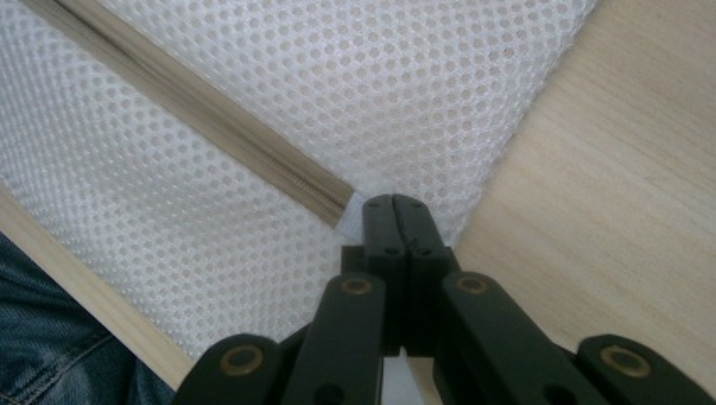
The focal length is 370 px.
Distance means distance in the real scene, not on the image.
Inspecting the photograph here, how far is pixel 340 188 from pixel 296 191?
0.016 metres

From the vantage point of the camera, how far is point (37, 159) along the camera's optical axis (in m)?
0.125

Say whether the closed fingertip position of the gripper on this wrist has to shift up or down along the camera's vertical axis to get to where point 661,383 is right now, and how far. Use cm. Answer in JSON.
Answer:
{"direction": "down", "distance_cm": 1.8}

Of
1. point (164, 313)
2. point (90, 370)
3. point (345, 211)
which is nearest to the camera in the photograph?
point (345, 211)

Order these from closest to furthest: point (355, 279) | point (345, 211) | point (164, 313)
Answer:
point (355, 279), point (345, 211), point (164, 313)

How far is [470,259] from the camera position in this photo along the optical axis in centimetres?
11.0

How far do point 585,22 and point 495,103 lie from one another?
0.033 m

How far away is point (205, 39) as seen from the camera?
11.6cm

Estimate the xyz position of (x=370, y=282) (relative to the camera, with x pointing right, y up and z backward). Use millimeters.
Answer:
(2, -15, -68)

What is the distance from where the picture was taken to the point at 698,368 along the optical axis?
0.100 metres

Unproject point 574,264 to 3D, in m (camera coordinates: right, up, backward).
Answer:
(0.063, -0.018, -0.105)

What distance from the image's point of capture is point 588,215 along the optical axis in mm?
104

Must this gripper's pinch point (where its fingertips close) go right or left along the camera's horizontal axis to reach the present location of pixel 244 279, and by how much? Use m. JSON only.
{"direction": "left", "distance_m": 0.039}

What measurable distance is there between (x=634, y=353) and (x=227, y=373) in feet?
0.193

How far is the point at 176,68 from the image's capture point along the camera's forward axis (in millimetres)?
109

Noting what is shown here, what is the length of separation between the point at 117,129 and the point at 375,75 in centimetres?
8.6

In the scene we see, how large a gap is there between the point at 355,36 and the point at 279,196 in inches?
2.11

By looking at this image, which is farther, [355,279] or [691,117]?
[691,117]

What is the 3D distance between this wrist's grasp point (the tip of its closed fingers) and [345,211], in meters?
0.021

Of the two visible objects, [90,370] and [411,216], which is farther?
[90,370]

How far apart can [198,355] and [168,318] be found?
22 millimetres

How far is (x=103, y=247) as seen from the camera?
0.124m

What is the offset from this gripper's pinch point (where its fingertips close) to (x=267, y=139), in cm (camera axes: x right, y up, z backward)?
(-3.7, 2.6, -0.1)

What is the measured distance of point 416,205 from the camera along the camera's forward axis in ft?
0.294

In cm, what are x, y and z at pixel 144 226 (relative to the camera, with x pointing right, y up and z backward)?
(-7.1, -0.8, -12.1)

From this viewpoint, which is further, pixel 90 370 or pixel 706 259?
pixel 90 370

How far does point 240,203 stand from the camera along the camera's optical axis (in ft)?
0.331
